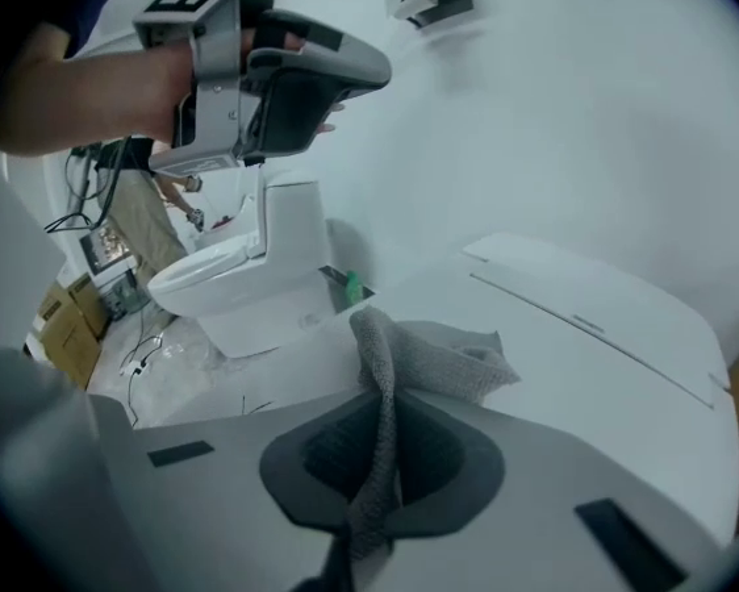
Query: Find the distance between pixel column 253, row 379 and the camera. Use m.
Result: 0.15 m or so.
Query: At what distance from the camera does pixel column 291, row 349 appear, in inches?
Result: 7 in or so.
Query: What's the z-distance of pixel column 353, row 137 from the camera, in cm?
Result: 64 cm or so.
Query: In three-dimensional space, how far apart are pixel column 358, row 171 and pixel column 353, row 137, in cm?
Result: I get 14 cm.
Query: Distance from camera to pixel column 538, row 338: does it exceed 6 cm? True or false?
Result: True.
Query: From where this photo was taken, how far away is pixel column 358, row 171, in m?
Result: The camera is 0.71 m from pixel column 358, row 171.
